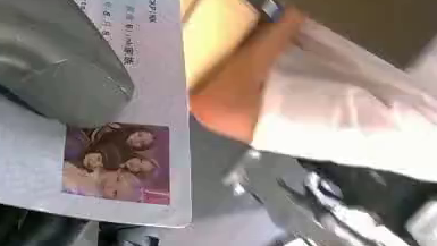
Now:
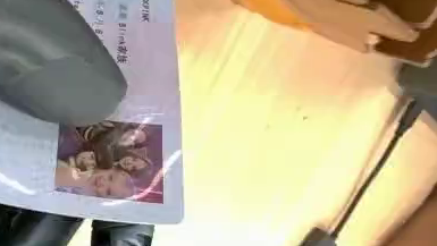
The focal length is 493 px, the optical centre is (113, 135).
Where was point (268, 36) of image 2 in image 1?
out of view
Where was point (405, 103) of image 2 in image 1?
out of view
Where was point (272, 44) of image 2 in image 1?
out of view
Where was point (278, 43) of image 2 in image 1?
out of view
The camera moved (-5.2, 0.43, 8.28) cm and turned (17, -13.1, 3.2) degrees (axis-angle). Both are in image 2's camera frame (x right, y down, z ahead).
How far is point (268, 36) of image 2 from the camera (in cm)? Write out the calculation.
Match in image 1: out of view, so can't triangulate
Estimated depth ~ 32.6 cm
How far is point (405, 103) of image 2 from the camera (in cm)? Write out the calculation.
Match in image 1: out of view, so can't triangulate
Estimated depth ~ 46.5 cm
